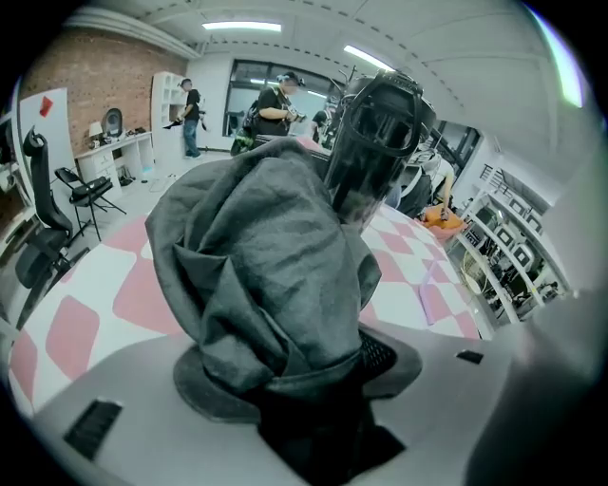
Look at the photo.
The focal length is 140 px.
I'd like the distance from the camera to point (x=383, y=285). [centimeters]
17.5
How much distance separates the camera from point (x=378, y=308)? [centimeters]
14.8
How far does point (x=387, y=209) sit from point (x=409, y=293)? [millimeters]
326
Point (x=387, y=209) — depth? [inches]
16.4
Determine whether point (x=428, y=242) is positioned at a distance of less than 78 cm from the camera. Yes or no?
yes
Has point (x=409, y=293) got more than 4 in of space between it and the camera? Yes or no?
yes
